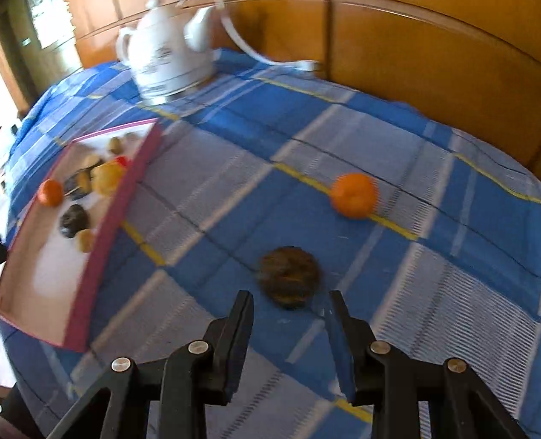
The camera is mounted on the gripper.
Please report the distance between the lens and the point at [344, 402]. 0.146m.
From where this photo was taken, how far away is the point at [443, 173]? 0.257m.
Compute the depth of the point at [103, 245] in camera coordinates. 0.220m.
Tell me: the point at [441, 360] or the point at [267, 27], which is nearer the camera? The point at [441, 360].
